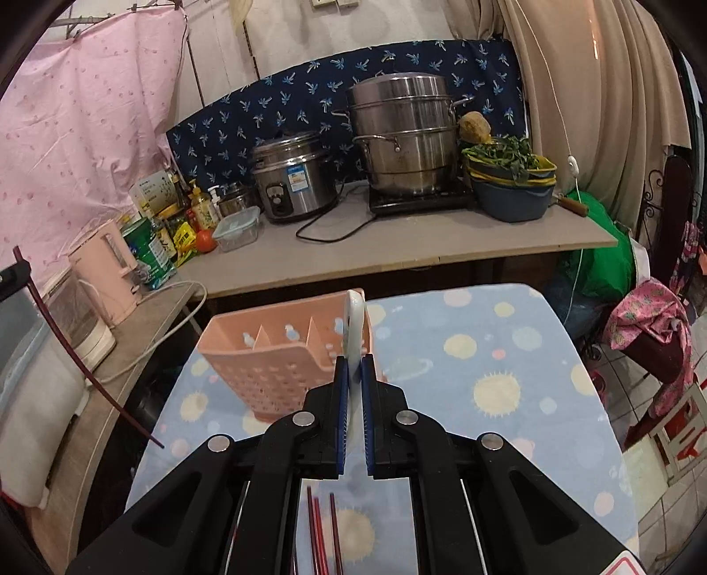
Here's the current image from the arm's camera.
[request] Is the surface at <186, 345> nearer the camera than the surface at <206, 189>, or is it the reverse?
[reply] That's the surface at <186, 345>.
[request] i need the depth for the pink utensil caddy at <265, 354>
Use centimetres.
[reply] Approximately 24 cm.
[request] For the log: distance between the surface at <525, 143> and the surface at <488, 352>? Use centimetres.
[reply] Looks like 46 cm.
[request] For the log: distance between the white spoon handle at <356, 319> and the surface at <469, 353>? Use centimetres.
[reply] Roughly 29 cm.
